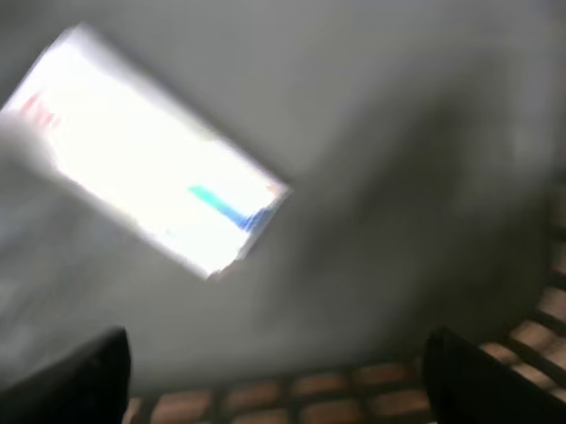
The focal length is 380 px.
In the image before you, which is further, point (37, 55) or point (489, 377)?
point (37, 55)

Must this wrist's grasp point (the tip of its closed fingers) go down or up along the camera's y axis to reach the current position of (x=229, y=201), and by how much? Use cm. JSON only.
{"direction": "up", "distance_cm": 3.9}

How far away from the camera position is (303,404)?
0.20 m

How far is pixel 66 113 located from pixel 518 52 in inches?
10.26

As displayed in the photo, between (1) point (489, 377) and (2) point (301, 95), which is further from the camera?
(2) point (301, 95)

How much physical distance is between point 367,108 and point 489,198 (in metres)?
0.10

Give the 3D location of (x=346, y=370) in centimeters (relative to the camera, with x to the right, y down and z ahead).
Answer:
(3.6, 9.0, 21.7)

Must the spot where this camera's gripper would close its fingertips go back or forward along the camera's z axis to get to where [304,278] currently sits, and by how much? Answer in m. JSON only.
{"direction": "forward", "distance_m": 0.125}

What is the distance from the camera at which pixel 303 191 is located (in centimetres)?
21.7

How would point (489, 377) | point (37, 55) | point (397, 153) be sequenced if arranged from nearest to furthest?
1. point (489, 377)
2. point (37, 55)
3. point (397, 153)

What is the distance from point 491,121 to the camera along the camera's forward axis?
23.5 cm

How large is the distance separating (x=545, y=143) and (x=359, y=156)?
11.6 centimetres

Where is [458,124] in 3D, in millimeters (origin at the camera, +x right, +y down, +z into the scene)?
(105, -53, 230)

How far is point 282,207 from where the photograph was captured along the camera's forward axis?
0.705 feet

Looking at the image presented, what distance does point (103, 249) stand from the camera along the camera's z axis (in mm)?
200

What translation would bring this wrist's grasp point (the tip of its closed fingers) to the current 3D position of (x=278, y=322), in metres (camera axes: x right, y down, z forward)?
(-0.001, 0.029, 0.123)

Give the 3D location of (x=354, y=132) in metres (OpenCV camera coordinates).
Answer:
(0.041, -0.045, 0.219)

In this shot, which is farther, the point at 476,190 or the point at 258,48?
the point at 476,190

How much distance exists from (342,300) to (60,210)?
0.16m

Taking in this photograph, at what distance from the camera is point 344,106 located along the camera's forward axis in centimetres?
21.7

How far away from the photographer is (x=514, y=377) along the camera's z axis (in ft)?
0.22

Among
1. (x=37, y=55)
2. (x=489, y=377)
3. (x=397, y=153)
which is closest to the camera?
(x=489, y=377)

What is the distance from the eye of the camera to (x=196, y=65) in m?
0.20

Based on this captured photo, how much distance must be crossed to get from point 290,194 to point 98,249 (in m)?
0.11

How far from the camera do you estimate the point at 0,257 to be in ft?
0.63

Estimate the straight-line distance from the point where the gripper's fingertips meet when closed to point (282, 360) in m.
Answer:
0.13

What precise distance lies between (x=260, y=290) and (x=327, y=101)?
11.3 centimetres
